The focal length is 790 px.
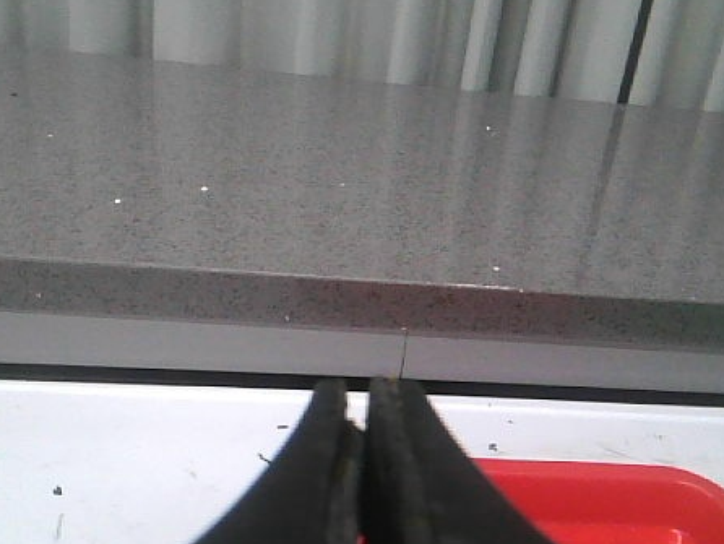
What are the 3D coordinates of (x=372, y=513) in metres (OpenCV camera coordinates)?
(0.001, 0.031, 0.103)

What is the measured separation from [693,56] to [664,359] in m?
0.667

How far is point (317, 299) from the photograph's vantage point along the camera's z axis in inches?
22.34

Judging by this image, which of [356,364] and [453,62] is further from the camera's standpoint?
[453,62]

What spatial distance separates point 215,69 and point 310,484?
41.87 inches

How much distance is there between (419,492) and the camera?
85mm

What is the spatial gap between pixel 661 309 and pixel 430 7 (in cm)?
60.2

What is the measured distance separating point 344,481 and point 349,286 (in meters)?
0.468

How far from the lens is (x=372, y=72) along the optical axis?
3.590 feet

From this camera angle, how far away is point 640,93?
3.671 feet

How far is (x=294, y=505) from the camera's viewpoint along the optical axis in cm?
8.3

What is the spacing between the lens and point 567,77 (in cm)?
109.9

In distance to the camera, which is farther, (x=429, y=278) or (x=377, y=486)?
(x=429, y=278)

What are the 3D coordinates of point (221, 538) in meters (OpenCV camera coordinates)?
(-0.013, 0.025, 0.076)

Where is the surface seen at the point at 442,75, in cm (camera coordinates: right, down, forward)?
(11.2, -27.3, 110.1)

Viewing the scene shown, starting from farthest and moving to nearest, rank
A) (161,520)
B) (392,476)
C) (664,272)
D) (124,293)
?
(664,272)
(124,293)
(161,520)
(392,476)

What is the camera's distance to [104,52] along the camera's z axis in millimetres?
1097

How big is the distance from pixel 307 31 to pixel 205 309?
583 mm

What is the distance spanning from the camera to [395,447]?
3.83 inches

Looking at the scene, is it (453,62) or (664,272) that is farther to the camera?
(453,62)

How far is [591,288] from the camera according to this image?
1.928 feet

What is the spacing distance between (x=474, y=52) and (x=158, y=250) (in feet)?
2.095

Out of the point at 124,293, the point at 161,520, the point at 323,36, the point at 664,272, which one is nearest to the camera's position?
the point at 161,520
